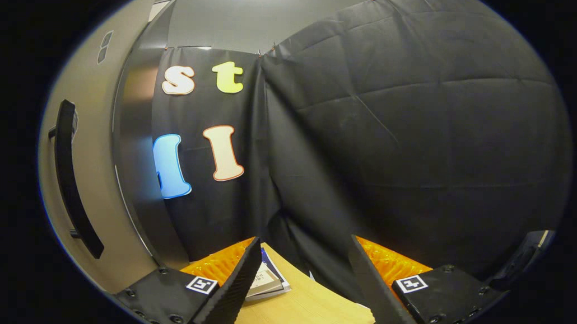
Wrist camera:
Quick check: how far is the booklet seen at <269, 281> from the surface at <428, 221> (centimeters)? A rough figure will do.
56
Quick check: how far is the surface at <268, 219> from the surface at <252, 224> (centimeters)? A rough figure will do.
10
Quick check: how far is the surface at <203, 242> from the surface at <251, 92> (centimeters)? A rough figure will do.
102
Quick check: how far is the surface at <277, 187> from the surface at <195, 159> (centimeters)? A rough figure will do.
46
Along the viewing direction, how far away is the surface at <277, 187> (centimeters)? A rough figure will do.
96
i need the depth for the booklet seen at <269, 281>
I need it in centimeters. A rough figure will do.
42
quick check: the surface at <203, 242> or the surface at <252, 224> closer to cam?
surface at <203, 242>
